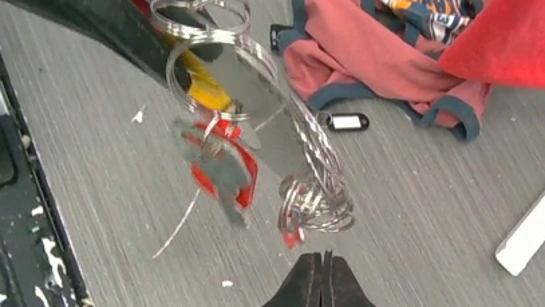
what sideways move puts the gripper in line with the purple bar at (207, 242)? I can't spot any purple bar.
